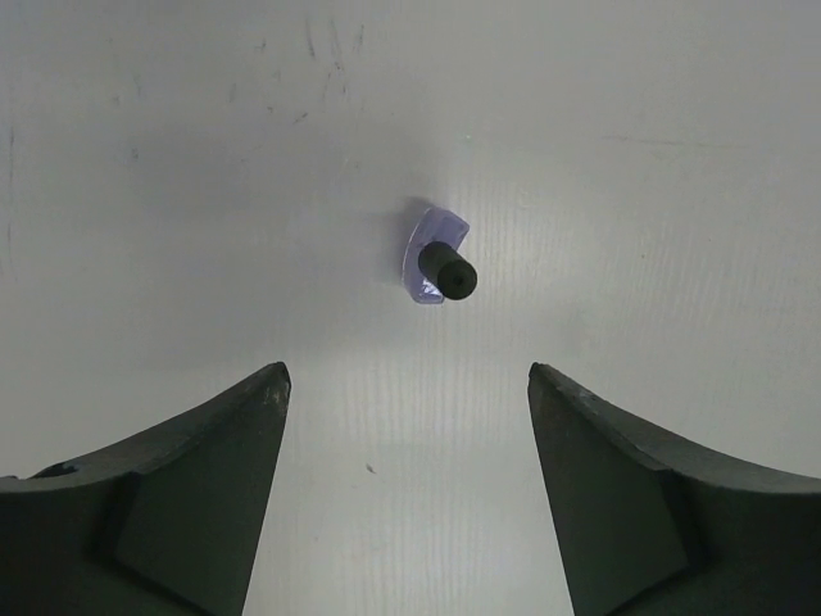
the small purple bottle depth along approach from the gripper tips	3.9 cm
the small purple bottle L/R of the gripper	Right
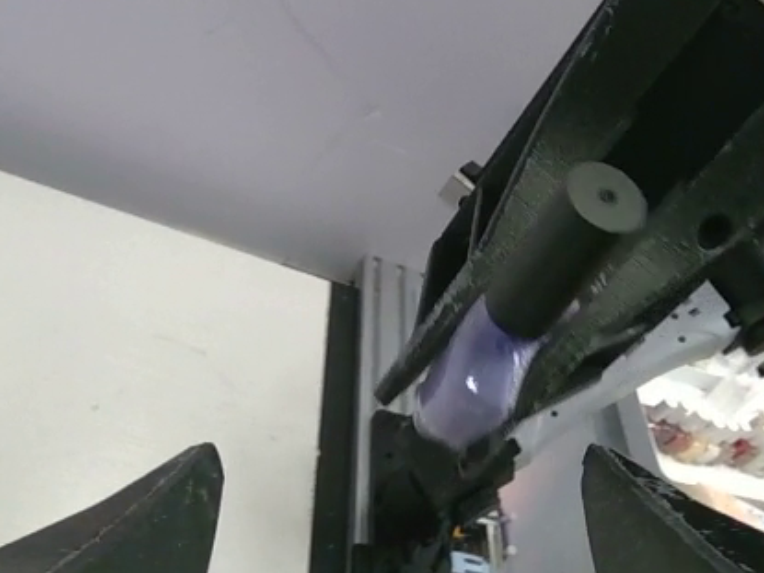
the likely slippery purple bottle at x=472, y=384 depth along approach from the gripper tips	1.1 cm
the likely slippery purple bottle at x=472, y=384 L/R of the gripper	Right
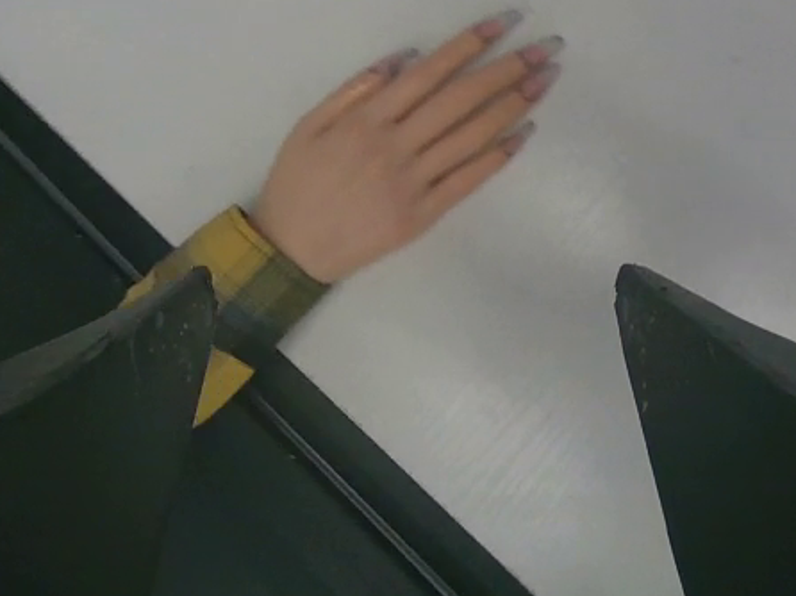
the plaid sleeve depth along approach from the gripper tips	10.4 cm
the plaid sleeve L/R of the gripper	Left
